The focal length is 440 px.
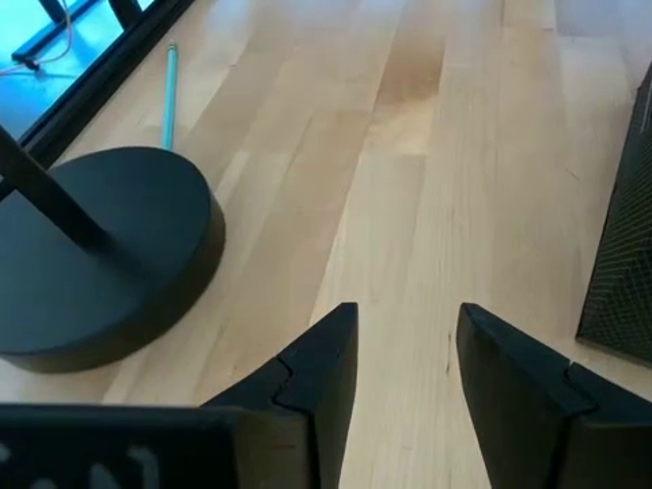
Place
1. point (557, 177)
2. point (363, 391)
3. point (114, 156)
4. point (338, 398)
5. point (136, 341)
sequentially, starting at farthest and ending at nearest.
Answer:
point (114, 156), point (557, 177), point (136, 341), point (363, 391), point (338, 398)

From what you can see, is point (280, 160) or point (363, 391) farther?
point (280, 160)

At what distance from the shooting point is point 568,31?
1.199 ft

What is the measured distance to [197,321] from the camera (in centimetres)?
25.3

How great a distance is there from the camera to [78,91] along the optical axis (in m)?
0.389

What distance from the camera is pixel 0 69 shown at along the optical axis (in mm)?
2291

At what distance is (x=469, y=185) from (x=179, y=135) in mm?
229

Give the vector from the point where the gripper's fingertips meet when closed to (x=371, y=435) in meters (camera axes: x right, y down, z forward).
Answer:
(0.002, 0.068, 0.092)

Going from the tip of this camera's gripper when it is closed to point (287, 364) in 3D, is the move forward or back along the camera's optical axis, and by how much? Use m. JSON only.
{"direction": "back", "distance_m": 0.037}

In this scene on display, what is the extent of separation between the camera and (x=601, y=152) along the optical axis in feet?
0.912

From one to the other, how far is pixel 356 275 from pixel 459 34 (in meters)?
0.268

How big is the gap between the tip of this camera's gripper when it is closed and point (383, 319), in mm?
128

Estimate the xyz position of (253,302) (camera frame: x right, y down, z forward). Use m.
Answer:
(-0.041, 0.033, 0.254)

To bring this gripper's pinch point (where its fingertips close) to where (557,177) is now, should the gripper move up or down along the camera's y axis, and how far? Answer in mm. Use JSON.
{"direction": "up", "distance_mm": 64}

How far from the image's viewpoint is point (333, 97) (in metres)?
0.360

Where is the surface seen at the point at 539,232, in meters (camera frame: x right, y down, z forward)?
(0.126, -0.007, 0.249)

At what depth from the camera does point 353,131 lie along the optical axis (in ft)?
1.083

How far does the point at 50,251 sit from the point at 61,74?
234.3cm

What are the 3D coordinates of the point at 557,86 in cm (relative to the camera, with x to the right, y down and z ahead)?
(17.9, -12.2, 32.5)

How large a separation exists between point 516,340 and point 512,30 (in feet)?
1.270

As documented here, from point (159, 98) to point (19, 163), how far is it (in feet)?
0.628

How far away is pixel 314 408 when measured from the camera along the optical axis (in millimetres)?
59

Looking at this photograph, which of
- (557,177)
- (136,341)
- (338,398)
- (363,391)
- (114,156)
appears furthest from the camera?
(114,156)

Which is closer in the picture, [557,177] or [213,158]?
[557,177]

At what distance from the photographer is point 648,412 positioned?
0.185 feet

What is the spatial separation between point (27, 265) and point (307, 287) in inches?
6.29

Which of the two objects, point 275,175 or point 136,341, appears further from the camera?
point 275,175
